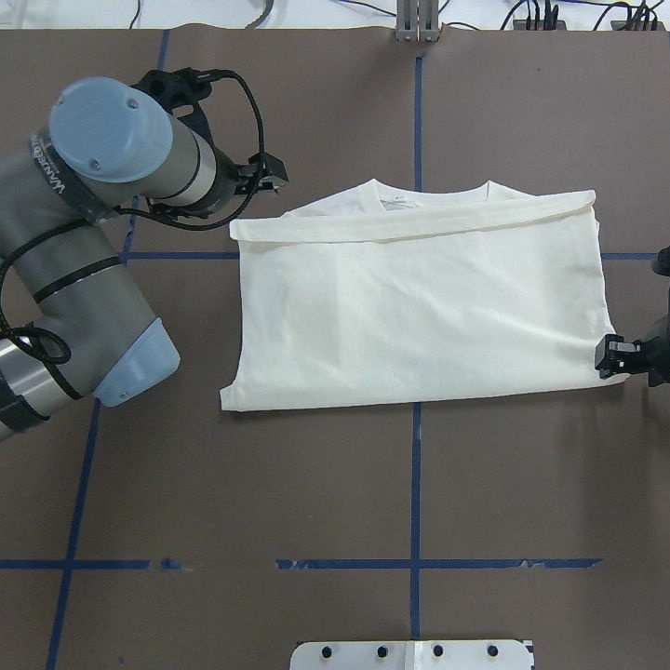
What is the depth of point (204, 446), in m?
0.80
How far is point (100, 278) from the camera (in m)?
0.54
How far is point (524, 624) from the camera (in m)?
0.74
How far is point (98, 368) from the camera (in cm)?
53.8
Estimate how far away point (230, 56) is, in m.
1.02
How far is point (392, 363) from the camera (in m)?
0.83
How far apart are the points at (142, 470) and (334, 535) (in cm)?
24.9
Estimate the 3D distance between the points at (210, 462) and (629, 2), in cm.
104.3
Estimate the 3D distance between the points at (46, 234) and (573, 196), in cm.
64.7
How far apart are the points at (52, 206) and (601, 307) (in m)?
0.63
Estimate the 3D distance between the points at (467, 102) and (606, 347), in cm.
47.6
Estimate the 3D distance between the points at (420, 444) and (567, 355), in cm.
21.6
